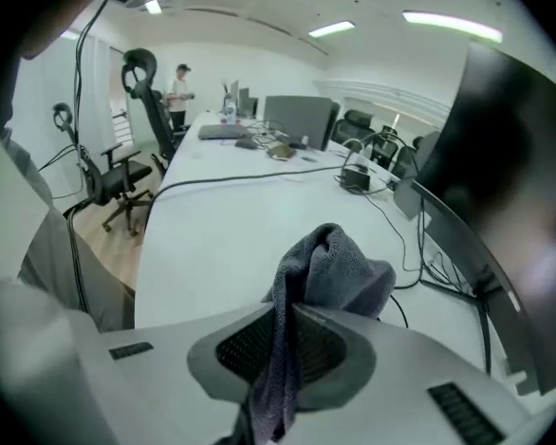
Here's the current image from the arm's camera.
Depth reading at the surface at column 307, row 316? 7.8 cm.
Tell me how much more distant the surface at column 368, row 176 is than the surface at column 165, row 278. 23.4 cm.
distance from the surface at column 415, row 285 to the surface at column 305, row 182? 33.3 cm.
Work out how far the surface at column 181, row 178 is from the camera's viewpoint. 30.2 cm.
